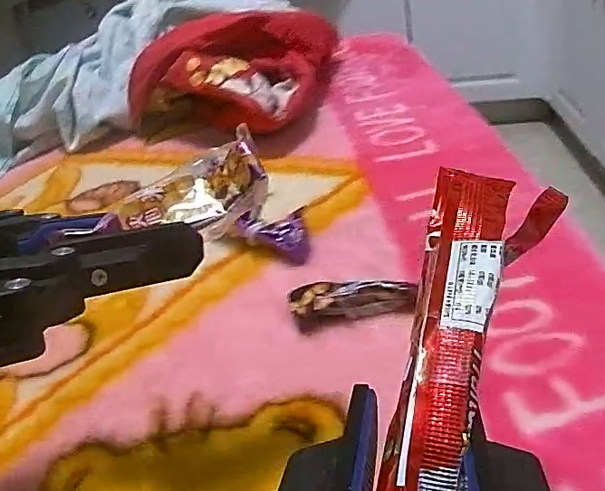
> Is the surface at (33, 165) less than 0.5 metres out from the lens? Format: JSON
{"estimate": false}
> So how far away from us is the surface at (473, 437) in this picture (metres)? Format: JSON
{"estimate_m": 0.097}
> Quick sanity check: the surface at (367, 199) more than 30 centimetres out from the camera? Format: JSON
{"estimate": true}
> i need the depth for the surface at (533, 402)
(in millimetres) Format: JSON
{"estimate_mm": 233}
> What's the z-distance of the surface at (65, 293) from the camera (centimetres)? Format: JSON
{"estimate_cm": 14.6}
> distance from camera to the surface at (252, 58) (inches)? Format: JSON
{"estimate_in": 21.3}
